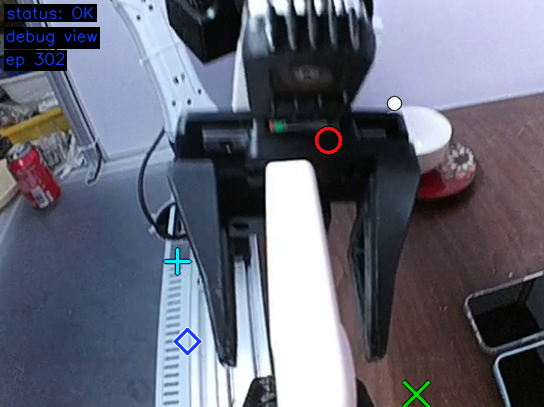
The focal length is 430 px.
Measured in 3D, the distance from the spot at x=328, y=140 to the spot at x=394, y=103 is sixty-five centimetres.
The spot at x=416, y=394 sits thirty-seven centimetres from the camera.
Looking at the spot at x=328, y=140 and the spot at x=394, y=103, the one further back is the spot at x=394, y=103.
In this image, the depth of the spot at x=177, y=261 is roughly fifty-six centimetres.
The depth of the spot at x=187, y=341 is forty-seven centimetres.
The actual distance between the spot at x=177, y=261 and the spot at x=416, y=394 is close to thirty-four centimetres.
